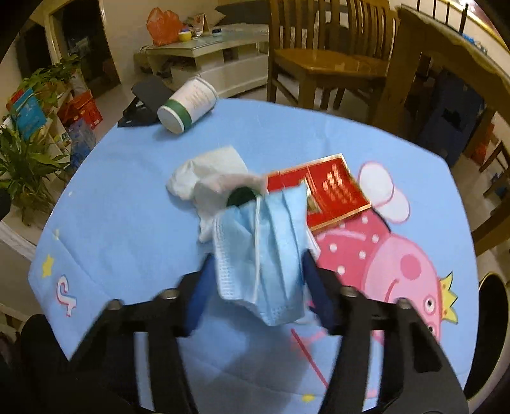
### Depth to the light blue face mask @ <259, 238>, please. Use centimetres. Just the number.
11.3

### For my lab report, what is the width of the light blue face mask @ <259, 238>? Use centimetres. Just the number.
5.1

